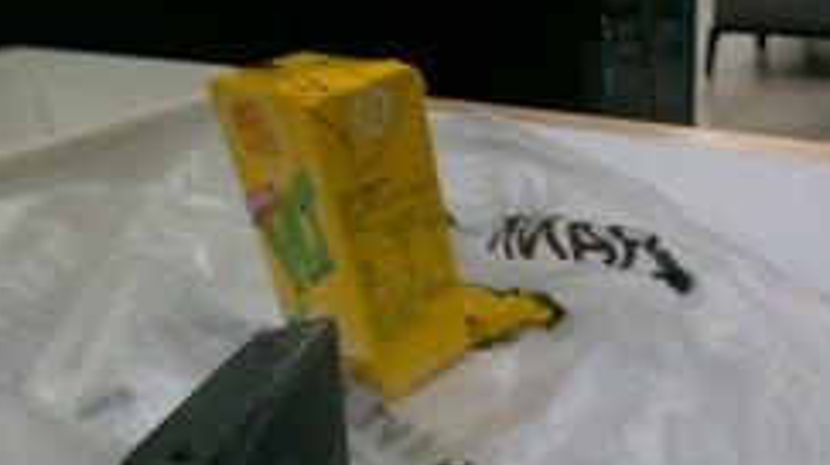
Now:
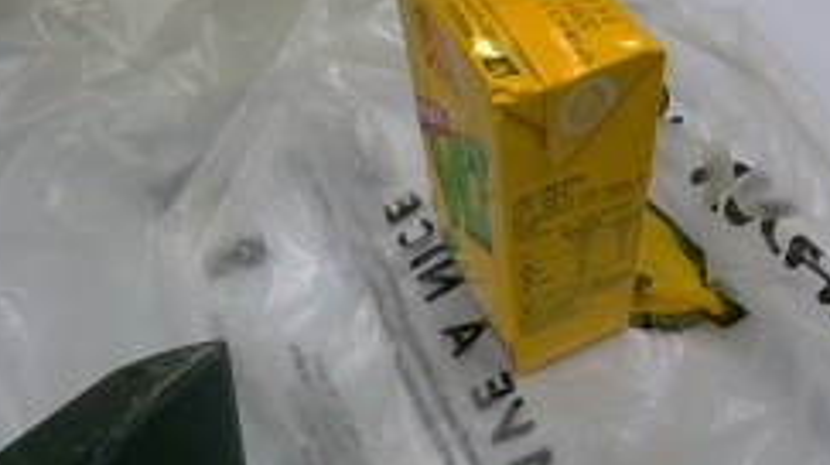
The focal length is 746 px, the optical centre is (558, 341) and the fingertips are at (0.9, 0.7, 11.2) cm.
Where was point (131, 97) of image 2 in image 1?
out of view
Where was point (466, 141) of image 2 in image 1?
[292, 190]
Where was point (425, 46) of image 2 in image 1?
[247, 139]
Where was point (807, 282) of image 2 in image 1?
[595, 262]
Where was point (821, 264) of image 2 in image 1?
[595, 235]
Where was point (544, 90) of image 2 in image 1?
[337, 95]
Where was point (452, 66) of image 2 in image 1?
[269, 122]
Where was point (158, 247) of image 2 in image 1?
[30, 397]
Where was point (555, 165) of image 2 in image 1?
[362, 162]
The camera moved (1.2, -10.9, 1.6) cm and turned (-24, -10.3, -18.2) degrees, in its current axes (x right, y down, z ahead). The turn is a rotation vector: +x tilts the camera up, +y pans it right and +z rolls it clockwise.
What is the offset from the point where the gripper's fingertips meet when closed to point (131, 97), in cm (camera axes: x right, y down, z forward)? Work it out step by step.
Same point in image 1: out of view, so can't triangulate
Depth ≈ 23.6 cm
Right of the camera ≈ -13.7 cm
Down from the camera ≈ -7.8 cm
Offset = (right, down, depth) - fingertips = (-13.7, -7.8, 23.6) - (0.9, 0.7, 11.2) = (-14.6, -8.5, 12.4) cm
Between the fingers? no
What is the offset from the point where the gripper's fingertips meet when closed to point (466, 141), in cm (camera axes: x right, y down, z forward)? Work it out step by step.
Same point in image 1: (292, 190)
Lens distortion: small
With the camera's turn undone = (292, 190) rotated by (24, 10.3, 18.2) degrees = (519, -243)
Shift in y = -243 - 141 = -384 px
Pixels from centre = -243 - 341 = -584 px
Depth = (focal length * move down - pixels from centre * move ahead) / shift = (746 * (-10.9) - (-584) * 1.6) / (-384) = (-8131.4 - (-934.4)) / (-384) = -7197 / (-384) = 18.7 cm
Right of the camera = (x - centre x) * depth / focal length = (466 - 558) * 18.7 / 746 = -2.3 cm
Down from the camera = (y - centre y) * depth / focal length = (141 - 341) * 18.7 / 746 = -5.0 cm
Offset = (right, down, depth) - fingertips = (-2.3, -5.0, 18.7) - (0.9, 0.7, 11.2) = (-3.2, -5.7, 7.5) cm
Between the fingers? no
